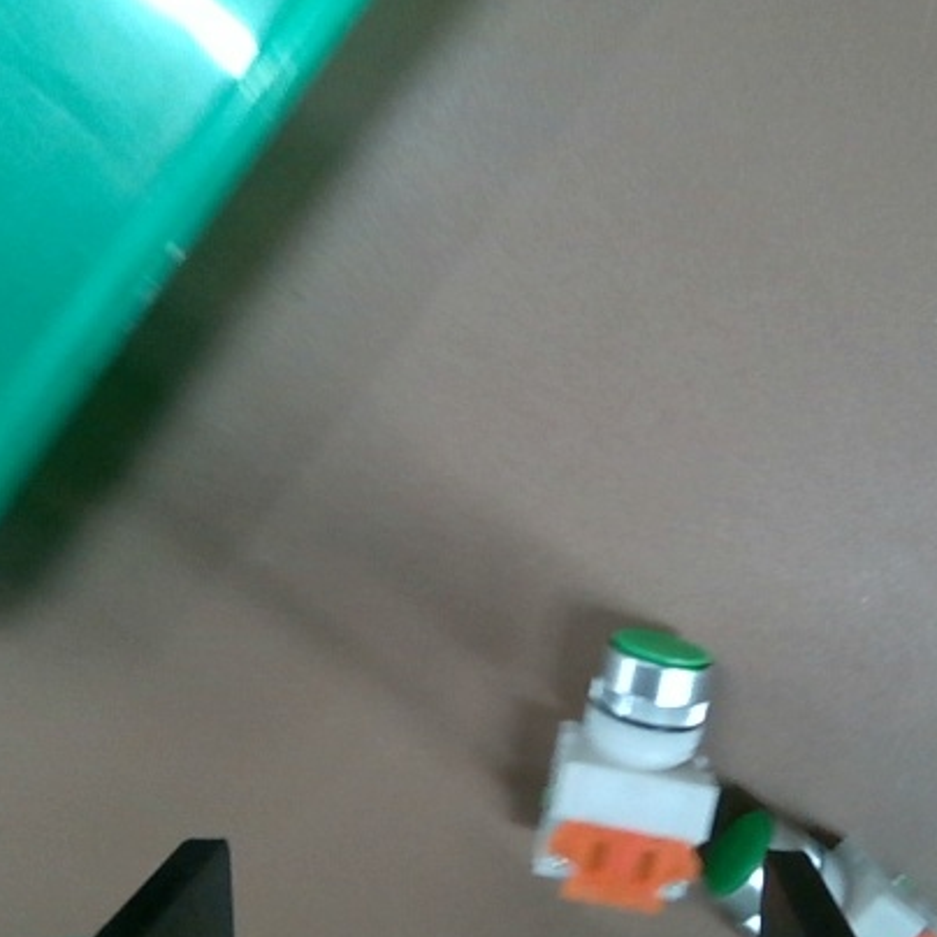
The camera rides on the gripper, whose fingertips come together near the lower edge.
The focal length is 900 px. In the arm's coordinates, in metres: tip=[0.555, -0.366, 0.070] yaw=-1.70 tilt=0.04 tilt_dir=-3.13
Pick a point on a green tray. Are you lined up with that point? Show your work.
Green tray: pixel (19, 156)
Where the gripper would land: (514, 758)
Gap right in the image ≈ -0.113 m
Gap up in the image ≈ 0.153 m
Image right, in the arm's axes = (cos(yaw), sin(yaw)) = (cos(-1.70), sin(-1.70)) = (-0.129, -0.992)
Image up, in the arm's axes = (-sin(yaw), cos(yaw)) = (0.992, -0.129)
Move = gap right * image right + gap up * image up = -0.113 * (-0.129, -0.992) + 0.153 * (0.992, -0.129) = (0.166, 0.092) m
New position = tip + move = (0.555, -0.366) + (0.166, 0.092) = (0.721, -0.274) m
Distance to move = sqrt(0.166^2 + 0.092^2) = 0.190 m
Lined up (within 0.02 m)? 0.190 >= 0.02, so no
